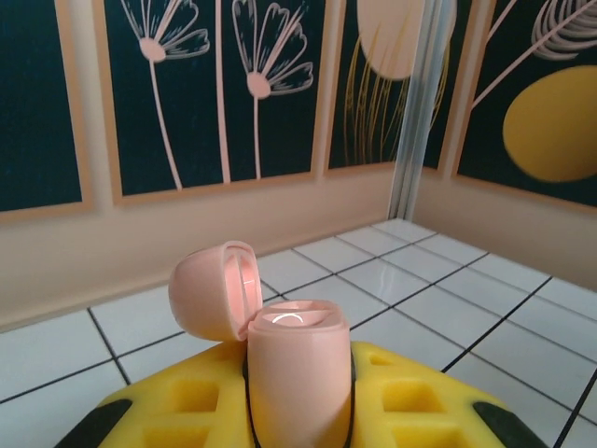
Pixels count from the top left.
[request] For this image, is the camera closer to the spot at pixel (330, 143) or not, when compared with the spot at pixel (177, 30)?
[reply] No
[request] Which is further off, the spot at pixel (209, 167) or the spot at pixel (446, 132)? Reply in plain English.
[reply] Of the spot at pixel (209, 167) and the spot at pixel (446, 132), the one farther from the camera is the spot at pixel (446, 132).
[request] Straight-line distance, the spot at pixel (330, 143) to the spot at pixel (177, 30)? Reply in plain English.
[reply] A string stretched from the spot at pixel (330, 143) to the spot at pixel (177, 30) would measure 30.7 centimetres.
